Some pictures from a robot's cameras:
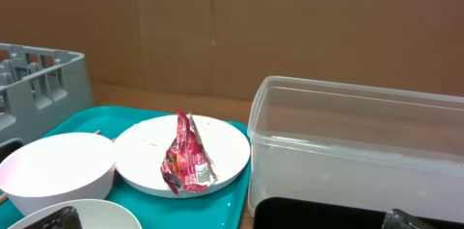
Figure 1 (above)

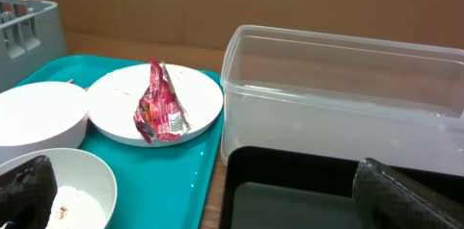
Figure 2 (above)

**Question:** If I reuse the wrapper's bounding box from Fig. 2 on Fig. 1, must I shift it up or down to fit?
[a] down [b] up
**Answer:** [a] down

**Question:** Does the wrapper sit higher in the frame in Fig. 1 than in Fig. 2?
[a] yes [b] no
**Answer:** [b] no

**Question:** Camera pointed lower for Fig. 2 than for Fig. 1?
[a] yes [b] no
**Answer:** [a] yes

